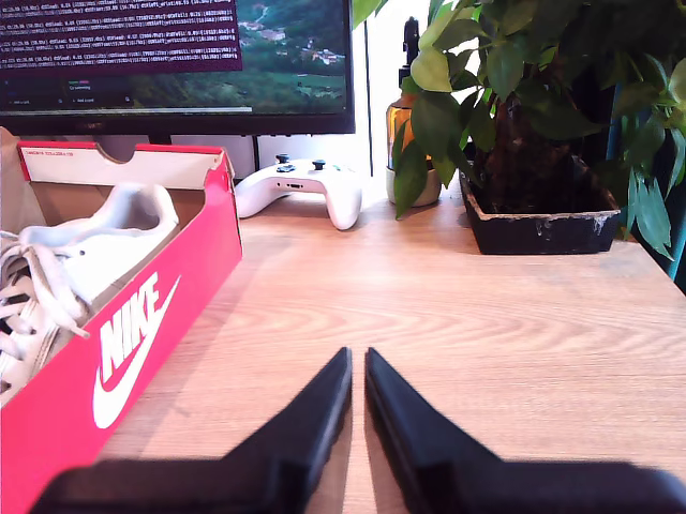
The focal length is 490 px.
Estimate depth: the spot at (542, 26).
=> 15.2 in
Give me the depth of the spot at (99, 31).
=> 17.9 in
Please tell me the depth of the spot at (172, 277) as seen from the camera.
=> 13.7 in
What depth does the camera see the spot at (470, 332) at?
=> 13.8 in
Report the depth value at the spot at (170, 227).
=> 14.8 in
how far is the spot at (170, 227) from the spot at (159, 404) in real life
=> 5.3 in
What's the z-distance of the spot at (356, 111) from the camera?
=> 17.1 in
